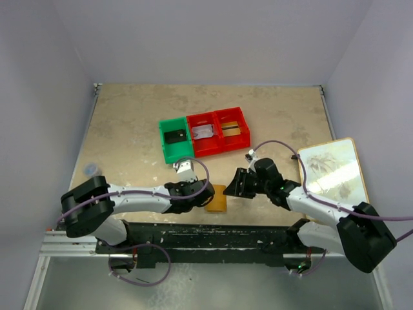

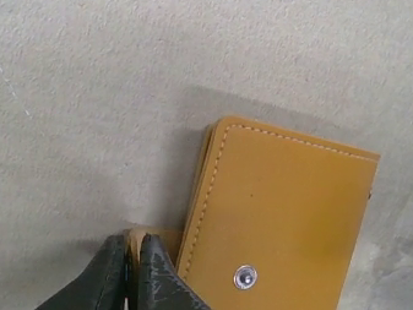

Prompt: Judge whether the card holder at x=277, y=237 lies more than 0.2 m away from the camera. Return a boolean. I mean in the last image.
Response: False

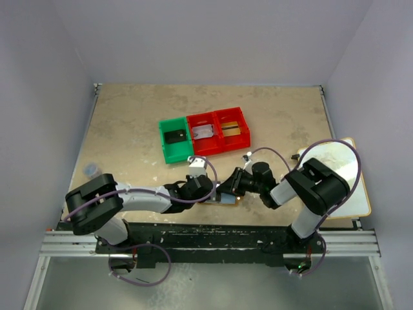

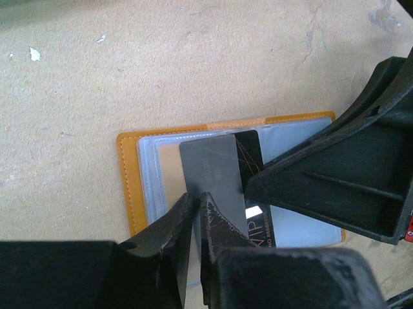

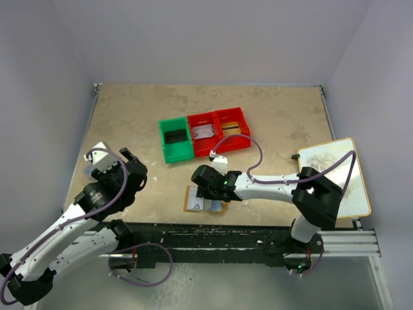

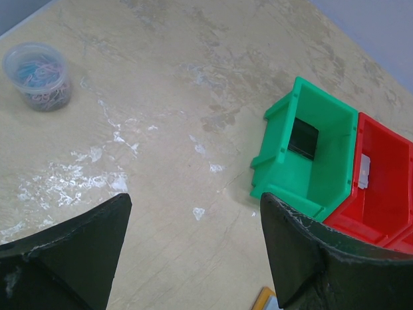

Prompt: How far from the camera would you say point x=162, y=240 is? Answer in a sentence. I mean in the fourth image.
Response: The picture puts point x=162, y=240 at a depth of 0.078 m.

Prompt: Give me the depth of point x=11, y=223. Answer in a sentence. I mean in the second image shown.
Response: Point x=11, y=223 lies at roughly 0.145 m from the camera.

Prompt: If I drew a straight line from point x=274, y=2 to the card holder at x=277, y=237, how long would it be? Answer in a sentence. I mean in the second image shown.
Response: The direct distance between point x=274, y=2 and the card holder at x=277, y=237 works out to 0.083 m.

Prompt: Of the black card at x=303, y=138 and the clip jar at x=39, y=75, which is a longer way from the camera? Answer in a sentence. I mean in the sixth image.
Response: Between the black card at x=303, y=138 and the clip jar at x=39, y=75, the more distant from the lens is the black card.

